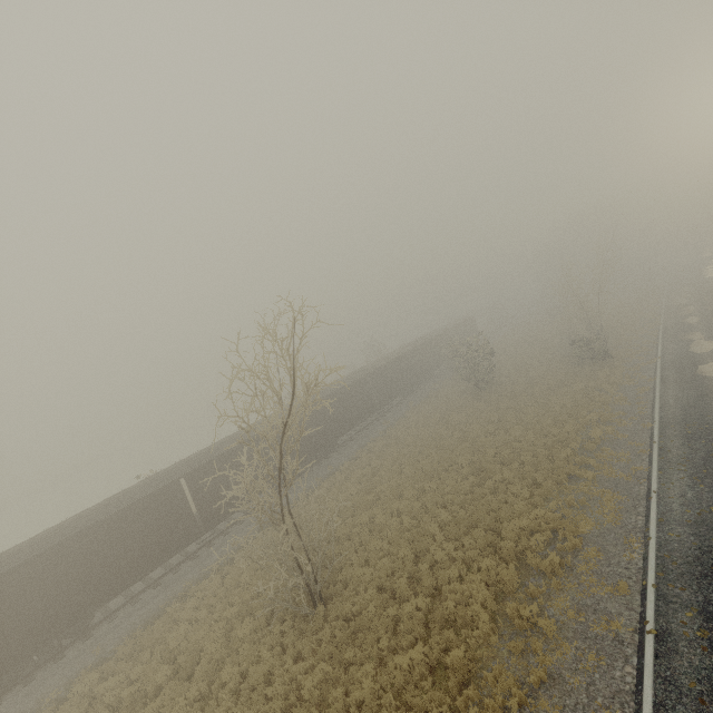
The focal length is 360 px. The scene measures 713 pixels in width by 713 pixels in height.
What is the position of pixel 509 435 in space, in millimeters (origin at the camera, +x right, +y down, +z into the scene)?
(9950, 5102, 23156)

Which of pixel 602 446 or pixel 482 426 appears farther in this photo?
pixel 482 426

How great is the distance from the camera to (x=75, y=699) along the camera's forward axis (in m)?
13.6

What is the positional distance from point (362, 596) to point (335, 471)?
12.8m

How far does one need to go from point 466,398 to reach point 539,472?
15302 mm

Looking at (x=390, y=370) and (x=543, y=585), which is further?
(x=390, y=370)

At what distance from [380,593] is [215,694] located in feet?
21.0

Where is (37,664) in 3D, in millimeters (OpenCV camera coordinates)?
(-13472, 13001, 15047)

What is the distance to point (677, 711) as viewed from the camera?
774 centimetres

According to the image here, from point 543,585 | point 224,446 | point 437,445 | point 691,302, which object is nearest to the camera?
point 543,585

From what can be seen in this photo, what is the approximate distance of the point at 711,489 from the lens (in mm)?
13242

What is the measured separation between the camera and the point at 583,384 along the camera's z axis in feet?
87.6

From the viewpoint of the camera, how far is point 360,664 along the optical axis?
37.9 feet

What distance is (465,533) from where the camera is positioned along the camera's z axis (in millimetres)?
15656

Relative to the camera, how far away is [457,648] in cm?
1030

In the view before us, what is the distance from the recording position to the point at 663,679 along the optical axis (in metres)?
8.37

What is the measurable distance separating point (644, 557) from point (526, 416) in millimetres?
13561

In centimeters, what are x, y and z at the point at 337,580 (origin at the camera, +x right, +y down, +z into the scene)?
(-84, 972, 1544)

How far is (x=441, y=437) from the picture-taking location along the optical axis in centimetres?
2600

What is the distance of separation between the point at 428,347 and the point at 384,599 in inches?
1232

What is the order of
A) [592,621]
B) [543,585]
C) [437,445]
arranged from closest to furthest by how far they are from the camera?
[592,621]
[543,585]
[437,445]

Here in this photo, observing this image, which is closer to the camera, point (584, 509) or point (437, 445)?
point (584, 509)
